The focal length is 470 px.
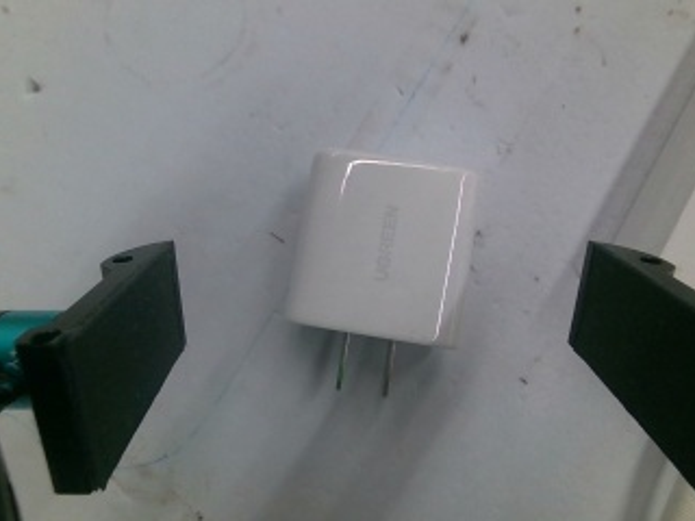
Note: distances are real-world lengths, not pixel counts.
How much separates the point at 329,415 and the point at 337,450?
0.034 feet

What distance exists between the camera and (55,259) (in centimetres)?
14.7

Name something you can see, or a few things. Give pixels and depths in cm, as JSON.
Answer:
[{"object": "charger", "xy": [381, 248], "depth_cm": 11.9}]

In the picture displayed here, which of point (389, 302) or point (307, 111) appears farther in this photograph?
point (307, 111)

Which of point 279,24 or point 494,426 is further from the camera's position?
point 279,24

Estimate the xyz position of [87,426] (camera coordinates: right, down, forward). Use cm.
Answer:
(-3.8, 2.4, 6.7)

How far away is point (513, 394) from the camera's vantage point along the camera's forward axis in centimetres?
14.3

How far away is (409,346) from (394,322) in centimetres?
3.0

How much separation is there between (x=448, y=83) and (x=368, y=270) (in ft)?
0.258

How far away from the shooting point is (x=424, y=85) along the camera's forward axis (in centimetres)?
15.8

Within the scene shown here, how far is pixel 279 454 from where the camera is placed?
0.455 feet

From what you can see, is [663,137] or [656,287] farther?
[663,137]

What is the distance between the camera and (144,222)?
0.149 m

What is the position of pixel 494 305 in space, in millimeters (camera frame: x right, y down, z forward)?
(45, 14, 147)

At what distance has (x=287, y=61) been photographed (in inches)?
6.26

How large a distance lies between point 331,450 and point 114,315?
0.086 m

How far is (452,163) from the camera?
6.04 inches

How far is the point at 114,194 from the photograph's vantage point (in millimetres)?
151
